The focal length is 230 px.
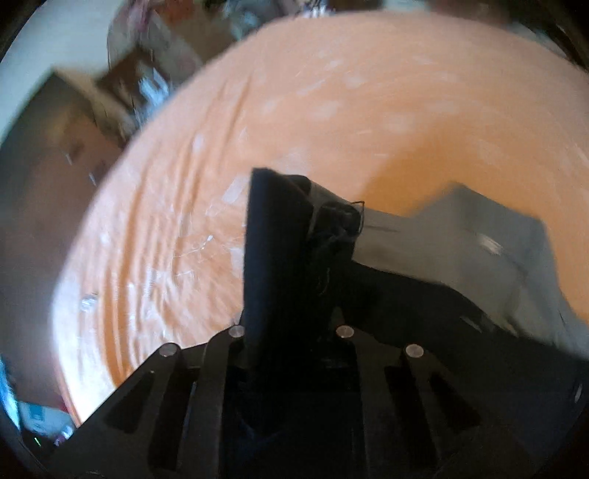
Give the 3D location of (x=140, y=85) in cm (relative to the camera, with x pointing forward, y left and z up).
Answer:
(96.7, 96.4, 95.0)

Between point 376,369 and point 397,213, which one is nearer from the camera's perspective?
point 376,369

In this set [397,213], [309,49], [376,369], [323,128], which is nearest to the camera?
[376,369]

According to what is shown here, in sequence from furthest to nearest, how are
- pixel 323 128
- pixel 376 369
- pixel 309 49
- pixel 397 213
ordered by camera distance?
pixel 309 49, pixel 323 128, pixel 397 213, pixel 376 369

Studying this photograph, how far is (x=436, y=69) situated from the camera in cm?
23.0

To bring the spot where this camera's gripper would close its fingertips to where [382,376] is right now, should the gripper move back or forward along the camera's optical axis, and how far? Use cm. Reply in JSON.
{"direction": "back", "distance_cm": 7.3}

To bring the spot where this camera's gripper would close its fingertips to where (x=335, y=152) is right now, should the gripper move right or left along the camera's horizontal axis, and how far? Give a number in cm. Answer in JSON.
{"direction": "right", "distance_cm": 4.5}

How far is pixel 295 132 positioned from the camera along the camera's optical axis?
0.847ft

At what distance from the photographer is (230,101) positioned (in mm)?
364

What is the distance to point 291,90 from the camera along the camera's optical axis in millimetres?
311

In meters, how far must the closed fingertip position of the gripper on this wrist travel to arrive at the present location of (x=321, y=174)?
0.128

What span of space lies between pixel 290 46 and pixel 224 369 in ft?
2.084

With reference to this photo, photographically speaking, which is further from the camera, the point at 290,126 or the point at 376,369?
the point at 290,126

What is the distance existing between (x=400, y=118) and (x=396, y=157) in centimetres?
7.1

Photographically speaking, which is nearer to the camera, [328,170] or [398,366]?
[398,366]

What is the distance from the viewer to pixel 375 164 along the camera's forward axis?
0.642ft

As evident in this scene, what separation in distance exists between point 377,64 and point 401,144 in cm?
21.3

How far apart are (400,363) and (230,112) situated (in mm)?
405

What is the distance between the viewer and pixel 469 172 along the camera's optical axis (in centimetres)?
15.3

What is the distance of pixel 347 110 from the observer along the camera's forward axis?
0.248m

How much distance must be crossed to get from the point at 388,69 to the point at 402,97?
89 millimetres

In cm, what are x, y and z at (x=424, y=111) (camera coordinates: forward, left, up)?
(20.7, -16.2, 14.7)

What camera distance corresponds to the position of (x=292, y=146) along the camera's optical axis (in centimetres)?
24.6

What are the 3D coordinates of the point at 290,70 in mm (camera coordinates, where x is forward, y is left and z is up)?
(350, 0, 313)

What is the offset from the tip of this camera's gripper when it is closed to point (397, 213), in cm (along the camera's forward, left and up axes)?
(3.6, -8.4, 5.2)

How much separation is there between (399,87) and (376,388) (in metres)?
0.337

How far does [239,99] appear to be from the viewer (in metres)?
0.355
